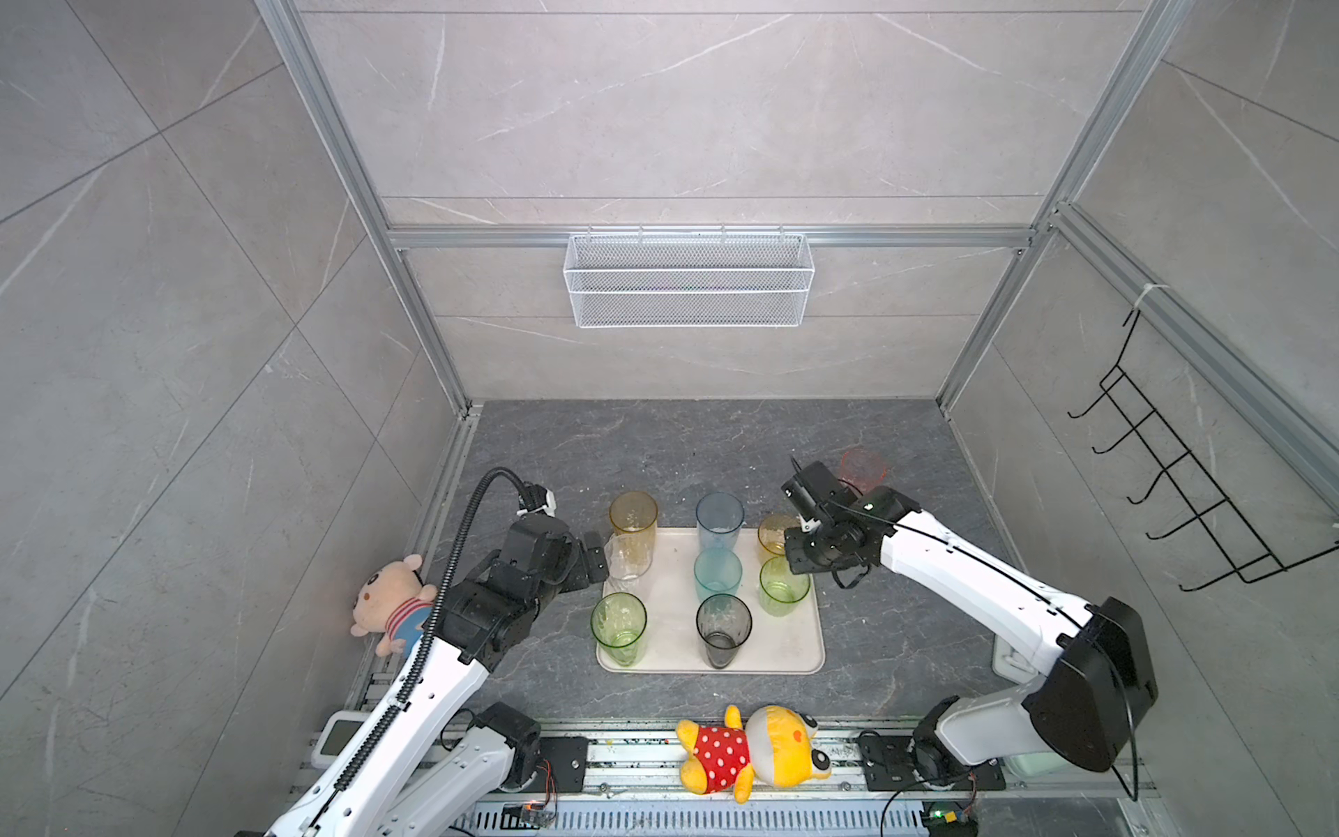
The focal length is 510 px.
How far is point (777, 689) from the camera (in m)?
0.823
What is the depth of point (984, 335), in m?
1.101
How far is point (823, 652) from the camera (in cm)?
84.5
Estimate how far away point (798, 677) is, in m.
0.834
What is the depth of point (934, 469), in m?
1.108
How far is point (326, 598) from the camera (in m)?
0.814
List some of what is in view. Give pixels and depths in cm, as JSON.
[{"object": "tall amber plastic cup", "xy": [633, 533], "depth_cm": 86.0}, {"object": "blue plastic cup", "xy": [721, 513], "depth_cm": 90.3}, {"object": "dark grey plastic cup", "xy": [724, 623], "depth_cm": 71.9}, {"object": "tall green plastic cup", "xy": [618, 628], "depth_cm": 85.1}, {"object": "teal plastic cup", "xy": [716, 570], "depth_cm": 91.7}, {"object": "pink boy plush doll", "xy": [380, 606], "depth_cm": 84.1}]
